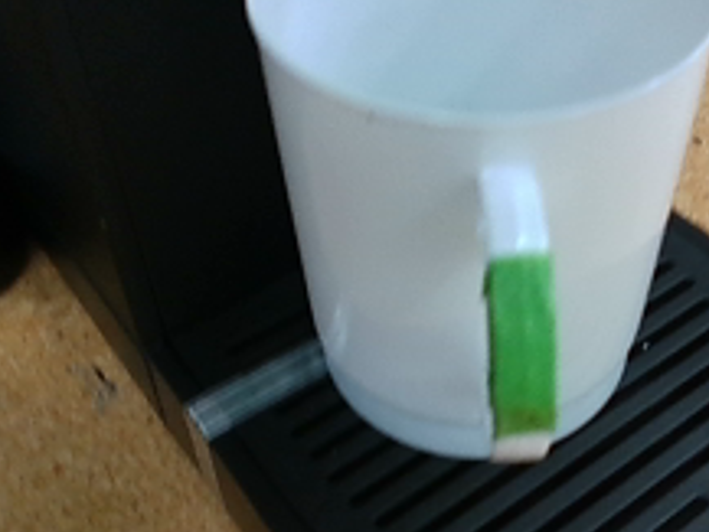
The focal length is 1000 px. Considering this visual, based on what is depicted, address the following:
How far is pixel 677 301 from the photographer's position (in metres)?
0.210

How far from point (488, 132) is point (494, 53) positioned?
0.236 feet

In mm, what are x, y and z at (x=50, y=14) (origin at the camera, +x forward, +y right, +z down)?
(160, -47, -39)

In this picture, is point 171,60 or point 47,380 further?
point 47,380

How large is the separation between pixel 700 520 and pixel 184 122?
0.117 metres

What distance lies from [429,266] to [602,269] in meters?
0.028

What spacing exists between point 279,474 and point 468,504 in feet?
0.117

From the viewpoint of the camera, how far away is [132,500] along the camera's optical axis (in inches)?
8.75

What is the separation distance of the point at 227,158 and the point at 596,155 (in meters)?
0.084

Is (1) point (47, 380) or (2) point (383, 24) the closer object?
(2) point (383, 24)

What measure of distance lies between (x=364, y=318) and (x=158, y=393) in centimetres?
7.1

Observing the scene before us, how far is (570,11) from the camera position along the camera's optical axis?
0.598 ft

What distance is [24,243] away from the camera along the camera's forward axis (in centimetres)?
27.4

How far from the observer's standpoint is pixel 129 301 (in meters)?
0.203

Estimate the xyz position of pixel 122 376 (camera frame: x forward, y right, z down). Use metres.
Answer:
(0.246, -0.055, 0.027)

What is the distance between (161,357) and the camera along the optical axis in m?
0.210

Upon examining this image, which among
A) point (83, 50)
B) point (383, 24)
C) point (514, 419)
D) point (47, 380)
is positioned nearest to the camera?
point (514, 419)

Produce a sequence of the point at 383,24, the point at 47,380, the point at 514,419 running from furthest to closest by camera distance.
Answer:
the point at 47,380 → the point at 383,24 → the point at 514,419

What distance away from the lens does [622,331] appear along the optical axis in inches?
6.96

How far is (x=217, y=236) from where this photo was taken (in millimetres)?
205

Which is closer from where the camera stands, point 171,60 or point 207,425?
point 171,60

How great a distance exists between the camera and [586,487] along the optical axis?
18.2cm

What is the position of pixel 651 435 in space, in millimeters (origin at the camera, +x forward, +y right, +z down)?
(189, 57, 32)
